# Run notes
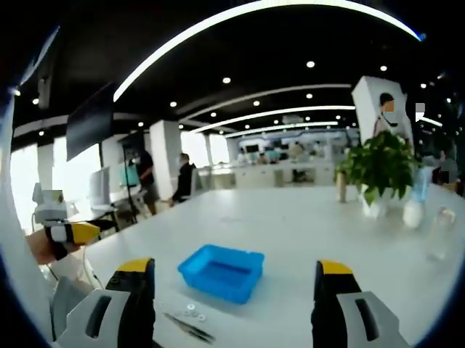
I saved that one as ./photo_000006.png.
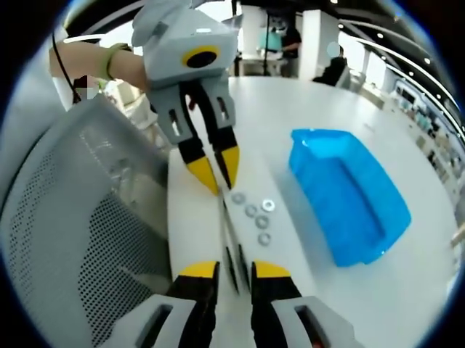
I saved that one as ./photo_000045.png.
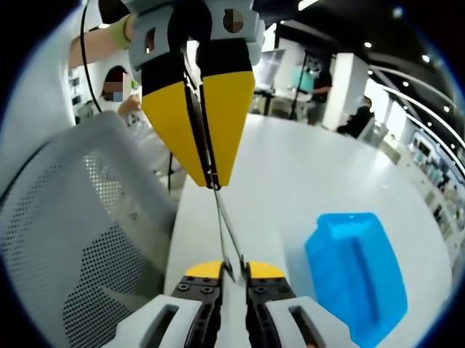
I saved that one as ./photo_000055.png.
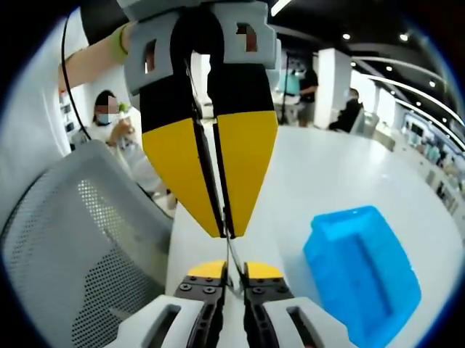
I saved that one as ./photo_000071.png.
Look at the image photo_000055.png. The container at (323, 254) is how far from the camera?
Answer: 5.2 inches
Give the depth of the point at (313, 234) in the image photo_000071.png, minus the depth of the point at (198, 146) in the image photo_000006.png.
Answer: -167.6 inches
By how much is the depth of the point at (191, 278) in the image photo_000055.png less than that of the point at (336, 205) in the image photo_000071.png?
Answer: 6.5 inches
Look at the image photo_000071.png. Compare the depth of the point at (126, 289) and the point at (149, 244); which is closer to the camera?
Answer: The point at (126, 289)
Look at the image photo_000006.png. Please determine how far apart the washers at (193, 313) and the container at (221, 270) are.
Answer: 5.2 inches
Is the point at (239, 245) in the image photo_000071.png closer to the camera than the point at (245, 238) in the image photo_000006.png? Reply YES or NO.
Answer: YES
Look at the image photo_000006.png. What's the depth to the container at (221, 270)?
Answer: 12.7 inches
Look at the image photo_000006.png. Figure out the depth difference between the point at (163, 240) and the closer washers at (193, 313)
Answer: 9.6 inches
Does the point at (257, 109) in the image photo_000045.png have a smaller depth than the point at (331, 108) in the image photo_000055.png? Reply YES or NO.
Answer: YES
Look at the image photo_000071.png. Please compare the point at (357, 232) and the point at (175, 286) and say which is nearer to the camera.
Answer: The point at (175, 286)
